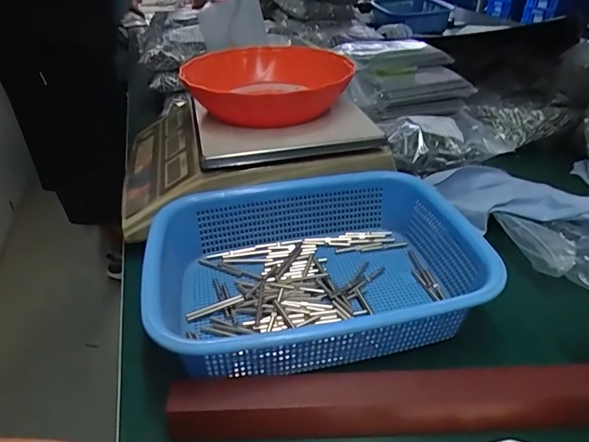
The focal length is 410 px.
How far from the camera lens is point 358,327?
286mm

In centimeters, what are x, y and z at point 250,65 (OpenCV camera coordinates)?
(-6.2, -22.1, 58.9)

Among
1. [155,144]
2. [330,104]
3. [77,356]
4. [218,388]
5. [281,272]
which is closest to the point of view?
[218,388]

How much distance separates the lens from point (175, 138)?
54.7 cm

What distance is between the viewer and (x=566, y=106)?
0.653 m

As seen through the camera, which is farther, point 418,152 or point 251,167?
point 418,152

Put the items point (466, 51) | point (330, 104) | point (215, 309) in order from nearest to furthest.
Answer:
point (215, 309) < point (330, 104) < point (466, 51)

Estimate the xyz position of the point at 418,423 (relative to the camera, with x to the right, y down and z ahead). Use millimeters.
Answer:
(88, 143, 294)

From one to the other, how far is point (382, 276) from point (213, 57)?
1.181 feet

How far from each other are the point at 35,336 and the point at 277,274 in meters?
1.516

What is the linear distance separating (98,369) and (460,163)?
5.153ft

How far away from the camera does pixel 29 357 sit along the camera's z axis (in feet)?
5.132

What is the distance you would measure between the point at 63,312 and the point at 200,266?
4.455 ft

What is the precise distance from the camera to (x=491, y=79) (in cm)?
82.1

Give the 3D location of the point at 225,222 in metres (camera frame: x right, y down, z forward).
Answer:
(-0.074, 0.002, 0.446)

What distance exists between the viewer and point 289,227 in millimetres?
471

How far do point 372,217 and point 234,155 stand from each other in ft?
0.580

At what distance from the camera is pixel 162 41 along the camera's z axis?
29.33 inches

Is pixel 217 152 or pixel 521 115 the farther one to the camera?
pixel 521 115

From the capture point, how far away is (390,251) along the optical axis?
456 millimetres

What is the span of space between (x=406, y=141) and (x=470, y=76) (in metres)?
0.420

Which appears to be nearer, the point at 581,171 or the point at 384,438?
the point at 384,438

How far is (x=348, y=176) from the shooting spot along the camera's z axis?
1.506ft
